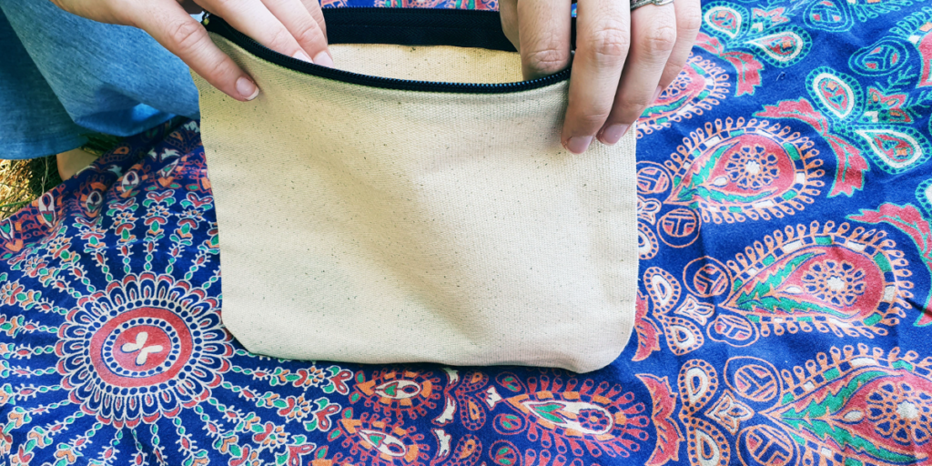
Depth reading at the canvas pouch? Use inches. 11.6 inches
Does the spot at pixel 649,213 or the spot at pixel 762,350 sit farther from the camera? the spot at pixel 649,213
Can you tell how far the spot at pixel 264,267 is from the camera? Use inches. 13.6 inches
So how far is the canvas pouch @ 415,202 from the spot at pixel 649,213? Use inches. 6.7 inches
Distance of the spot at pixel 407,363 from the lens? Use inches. 13.8 inches
